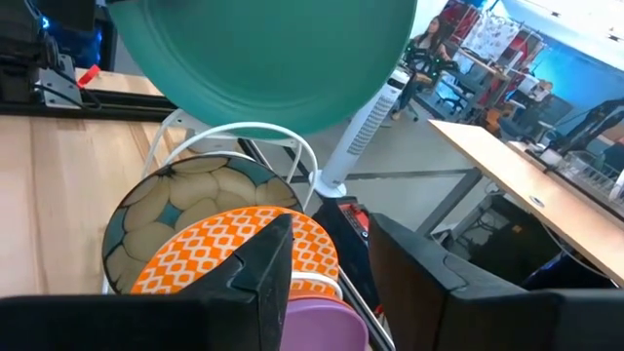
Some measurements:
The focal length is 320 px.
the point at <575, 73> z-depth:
4.048 metres.
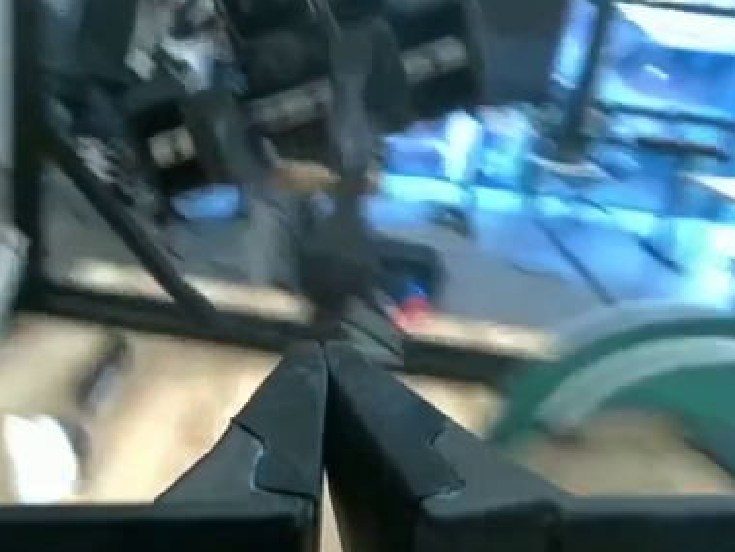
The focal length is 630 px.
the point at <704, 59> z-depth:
4.222 metres.
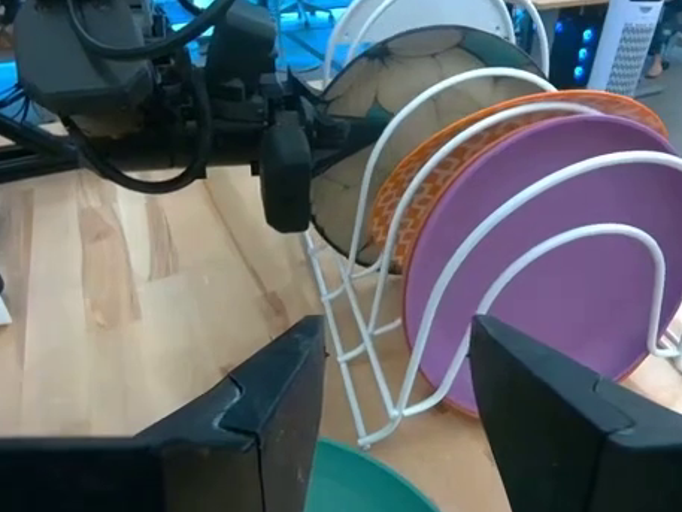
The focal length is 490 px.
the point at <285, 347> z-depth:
0.087 metres.
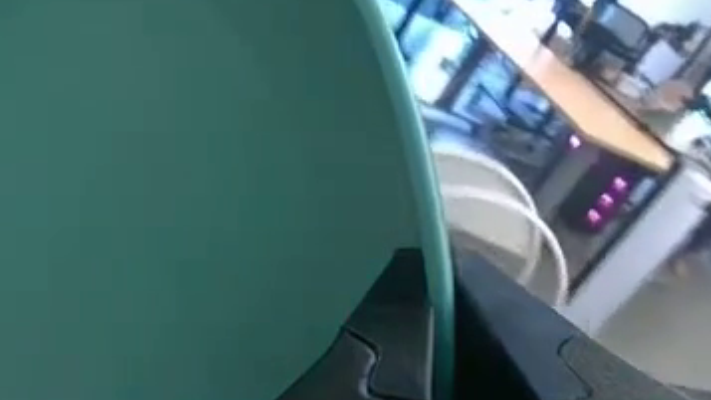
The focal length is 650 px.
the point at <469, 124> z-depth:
4.041 metres.
